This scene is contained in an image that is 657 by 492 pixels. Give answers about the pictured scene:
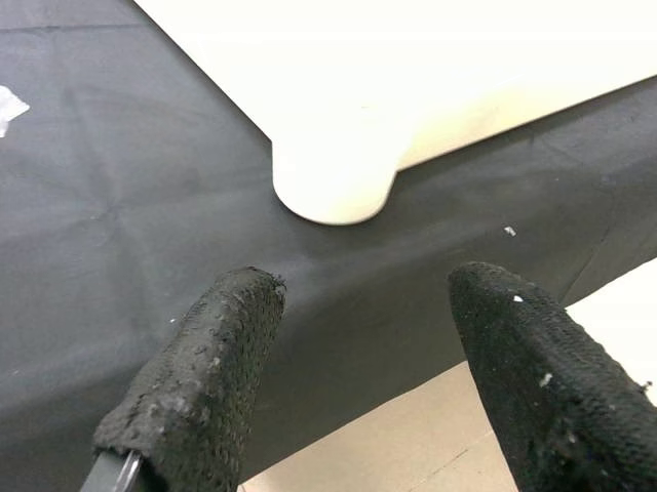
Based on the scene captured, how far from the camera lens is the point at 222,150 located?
22.3 centimetres

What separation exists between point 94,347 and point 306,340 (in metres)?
0.080

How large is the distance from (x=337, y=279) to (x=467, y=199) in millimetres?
95

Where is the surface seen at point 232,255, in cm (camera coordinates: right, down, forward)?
(-4.4, 0.3, 17.7)

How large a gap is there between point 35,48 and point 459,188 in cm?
27.7

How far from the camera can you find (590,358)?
0.206ft

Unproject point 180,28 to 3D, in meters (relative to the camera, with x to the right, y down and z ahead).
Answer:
(-0.107, -0.152, 0.286)

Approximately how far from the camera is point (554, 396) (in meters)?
0.061

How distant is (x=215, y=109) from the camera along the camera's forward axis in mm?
248

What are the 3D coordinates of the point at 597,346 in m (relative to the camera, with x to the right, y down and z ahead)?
(0.041, 0.016, 0.066)

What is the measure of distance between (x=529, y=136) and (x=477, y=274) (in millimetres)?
230

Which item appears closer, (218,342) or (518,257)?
(218,342)

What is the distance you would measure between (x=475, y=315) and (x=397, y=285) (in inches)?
4.33

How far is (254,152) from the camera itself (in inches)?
8.91

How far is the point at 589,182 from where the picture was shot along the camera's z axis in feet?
0.879

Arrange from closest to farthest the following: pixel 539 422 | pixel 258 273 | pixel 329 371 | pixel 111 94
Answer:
pixel 539 422 → pixel 258 273 → pixel 329 371 → pixel 111 94

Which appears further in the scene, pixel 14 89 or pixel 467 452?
pixel 467 452

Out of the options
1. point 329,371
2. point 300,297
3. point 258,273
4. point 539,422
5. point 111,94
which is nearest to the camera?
point 539,422

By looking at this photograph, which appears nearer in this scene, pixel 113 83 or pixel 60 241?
pixel 60 241

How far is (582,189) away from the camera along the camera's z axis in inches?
10.42

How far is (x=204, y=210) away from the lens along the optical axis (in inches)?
7.55

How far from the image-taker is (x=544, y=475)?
0.207 ft

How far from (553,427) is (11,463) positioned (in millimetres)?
156
